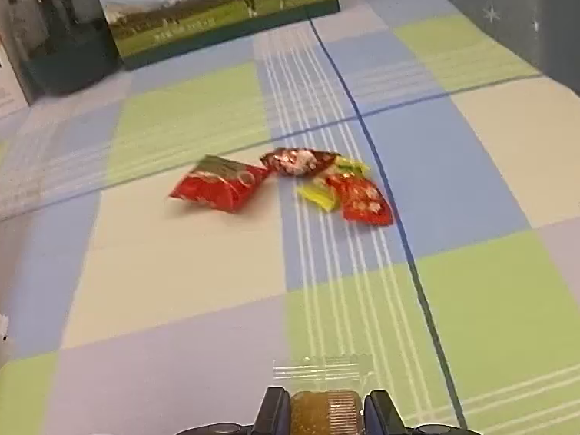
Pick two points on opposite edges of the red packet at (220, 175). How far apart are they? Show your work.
True size ≈ 3.4 cm
Edges: (213, 206), (225, 159)
Size in pixels = sqrt((225 - 213)^2 + (206 - 159)^2) = 49 px
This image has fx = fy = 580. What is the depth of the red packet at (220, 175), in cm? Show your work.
Depth = focal length * true size / size in pixels = 580 * 3.4 / 49 = 40.2 cm
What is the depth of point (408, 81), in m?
0.482
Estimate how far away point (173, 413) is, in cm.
28.3
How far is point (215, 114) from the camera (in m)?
0.504
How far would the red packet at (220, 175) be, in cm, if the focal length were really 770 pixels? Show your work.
Depth = focal length * true size / size in pixels = 770 * 3.4 / 49 = 53.4 cm
